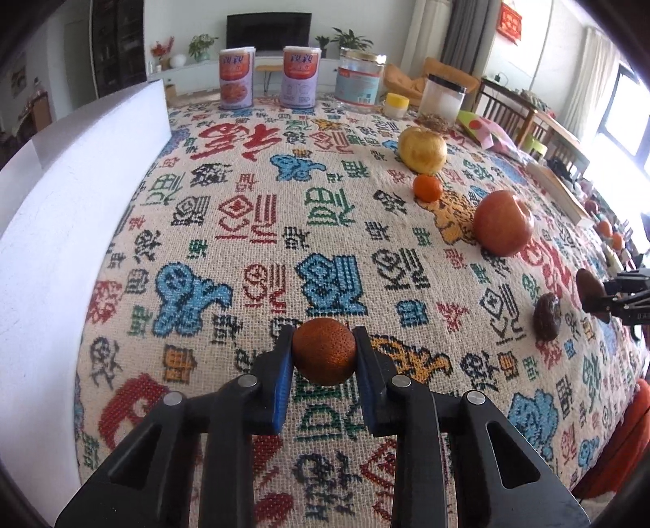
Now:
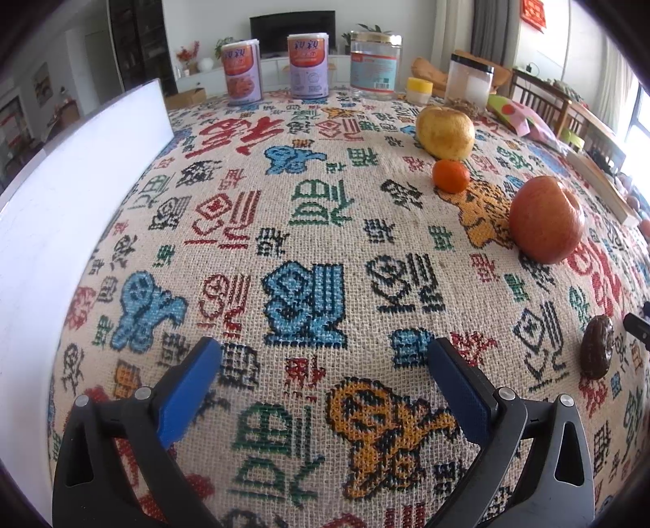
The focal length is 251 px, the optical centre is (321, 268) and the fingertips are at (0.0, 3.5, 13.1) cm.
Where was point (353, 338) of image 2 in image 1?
[371, 308]
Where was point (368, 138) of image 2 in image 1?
[357, 152]
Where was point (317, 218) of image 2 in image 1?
[328, 220]
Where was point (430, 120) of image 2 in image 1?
[412, 141]
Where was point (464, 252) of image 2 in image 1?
[440, 248]
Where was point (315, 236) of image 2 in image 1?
[331, 234]
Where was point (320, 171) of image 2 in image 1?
[323, 180]
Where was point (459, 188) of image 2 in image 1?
[434, 198]
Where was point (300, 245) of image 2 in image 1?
[320, 241]
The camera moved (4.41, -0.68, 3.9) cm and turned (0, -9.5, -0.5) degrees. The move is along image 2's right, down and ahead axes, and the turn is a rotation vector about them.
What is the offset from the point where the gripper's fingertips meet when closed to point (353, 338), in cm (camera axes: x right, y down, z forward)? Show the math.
In image 1: (371, 308)
Lens distortion: small
Without the rotation = (371, 308) rotated by (0, 9.5, 0.5) degrees = (416, 311)
Disparity in x = 416 - 353 = 63 px
Pixels from centre = 416 - 321 = 95 px
Depth = (focal length * move right - pixels from centre * move ahead) / disparity = (251 * 4.41 - 95 * 3.9) / 63 = (1106.91 - 370.5) / 63 = 736.41 / 63 = 11.7 cm
Right of the camera ≈ 1.6 cm
Down from the camera ≈ 3.4 cm
Offset = (right, down, depth) - fingertips = (1.6, 3.4, 11.7) - (0.0, 3.5, 13.1) = (1.6, -0.1, -1.4) cm
Between the fingers? yes
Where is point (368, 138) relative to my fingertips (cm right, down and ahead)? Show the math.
In image 1: (357, 152)
Lens distortion: large, but it has little effect on this depth
Without the rotation = (357, 152) rotated by (0, 9.5, 0.5) degrees = (402, 148)
Disparity in x = 402 - 368 = 34 px
Pixels from centre = 402 - 321 = 81 px
Depth = (focal length * move right - pixels from centre * move ahead) / disparity = (251 * 4.41 - 81 * 3.9) / 34 = (1106.91 - 315.9) / 34 = 791.01 / 34 = 23.3 cm
Right of the camera ≈ 4.9 cm
Down from the camera ≈ -13.5 cm
Offset = (right, down, depth) - fingertips = (4.9, -13.5, 23.3) - (0.0, 3.5, 13.1) = (4.9, -17.0, 10.2) cm
Between the fingers? no
